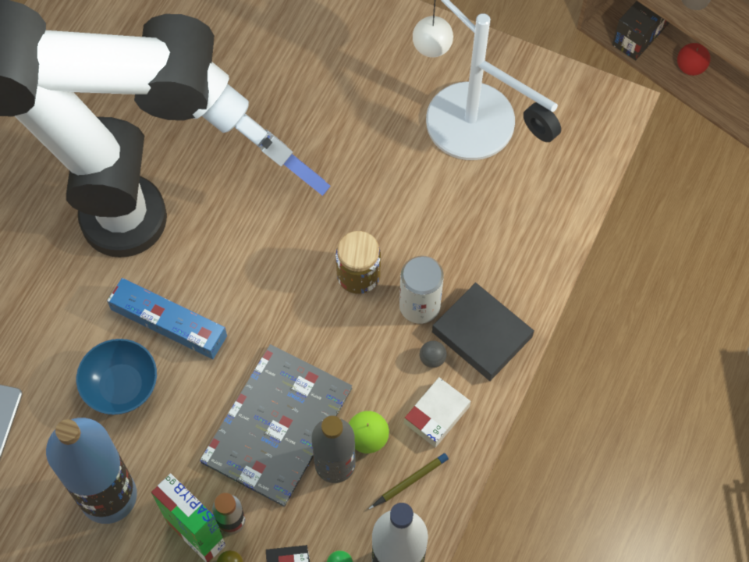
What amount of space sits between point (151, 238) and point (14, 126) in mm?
342

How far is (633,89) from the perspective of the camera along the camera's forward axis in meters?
2.389

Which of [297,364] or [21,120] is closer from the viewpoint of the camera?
[21,120]

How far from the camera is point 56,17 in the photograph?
2448 millimetres

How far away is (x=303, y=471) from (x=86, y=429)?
0.389 m

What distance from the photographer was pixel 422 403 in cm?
211.8

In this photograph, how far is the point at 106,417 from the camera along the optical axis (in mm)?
2136

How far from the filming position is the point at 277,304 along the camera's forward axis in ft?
7.273

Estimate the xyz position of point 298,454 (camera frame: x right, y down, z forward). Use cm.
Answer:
(-11.6, 26.5, 209.9)

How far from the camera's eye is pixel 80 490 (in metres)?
1.903

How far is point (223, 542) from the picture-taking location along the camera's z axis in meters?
2.028

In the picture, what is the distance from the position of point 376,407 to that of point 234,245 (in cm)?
36.6

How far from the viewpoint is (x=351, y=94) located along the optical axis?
2.383 metres

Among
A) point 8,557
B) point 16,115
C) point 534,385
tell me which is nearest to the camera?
point 16,115

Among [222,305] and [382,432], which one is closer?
[382,432]

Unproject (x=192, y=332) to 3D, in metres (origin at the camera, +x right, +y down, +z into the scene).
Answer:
(-0.286, 0.080, 2.155)

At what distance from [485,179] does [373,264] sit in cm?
28.9
